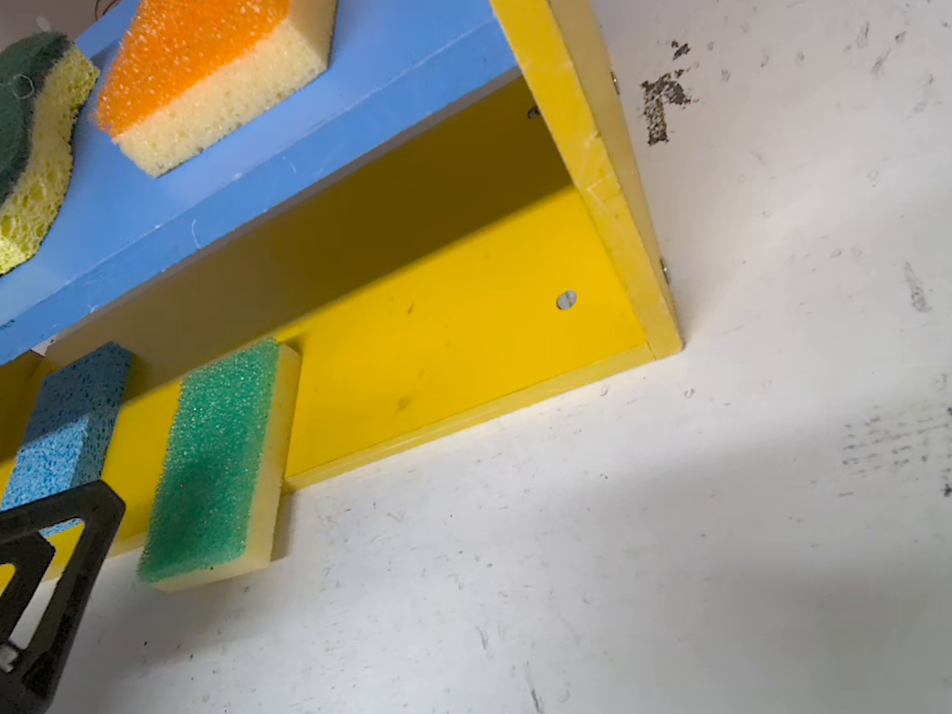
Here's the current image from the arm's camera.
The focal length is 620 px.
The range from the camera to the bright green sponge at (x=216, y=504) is 11.8 inches.
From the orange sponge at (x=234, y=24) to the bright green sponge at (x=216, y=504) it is 8.0 inches.
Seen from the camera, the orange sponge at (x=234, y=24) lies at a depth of 6.3 inches.
